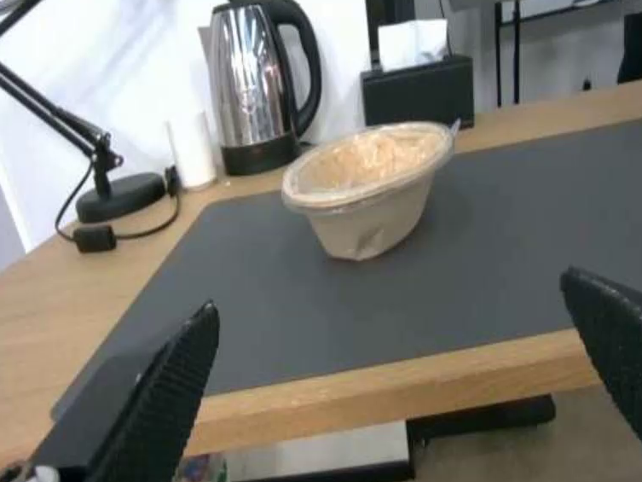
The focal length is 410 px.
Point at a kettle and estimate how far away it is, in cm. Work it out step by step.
Location: (260, 122)
Edge pixels: (210, 86), (321, 74)
Span in pixels = sqrt((321 - 210)**2 + (86 - 74)**2) = 112 px
Real span ~ 20.1 cm
Distance from the camera = focal length * real span / span in pixels = 410 * 20.1 / 112 = 73.6 cm
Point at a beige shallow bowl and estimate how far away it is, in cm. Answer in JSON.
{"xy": [379, 210], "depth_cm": 33.8}
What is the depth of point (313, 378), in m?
0.252
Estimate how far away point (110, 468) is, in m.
0.071
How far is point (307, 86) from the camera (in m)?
0.827
